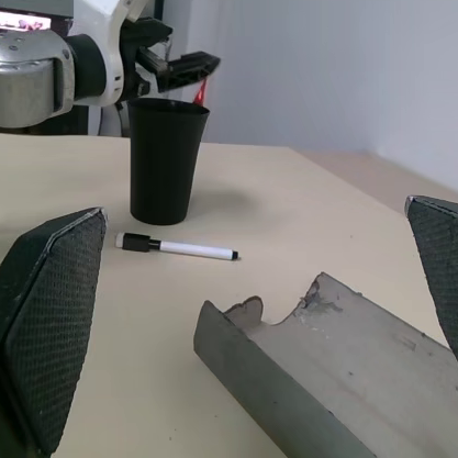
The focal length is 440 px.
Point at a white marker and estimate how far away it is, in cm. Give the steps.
Pixel: (126, 241)
Edges: (115, 239), (238, 257)
Span in pixels = √((238 − 115)² + (257 − 239)²) = 124 px
Actual span ≈ 11.0 cm
Distance = focal length × actual span ÷ span in pixels = 440 × 11.0 ÷ 124 = 39.0 cm
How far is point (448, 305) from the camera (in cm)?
8.3
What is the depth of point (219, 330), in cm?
24.6
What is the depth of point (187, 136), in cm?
40.7
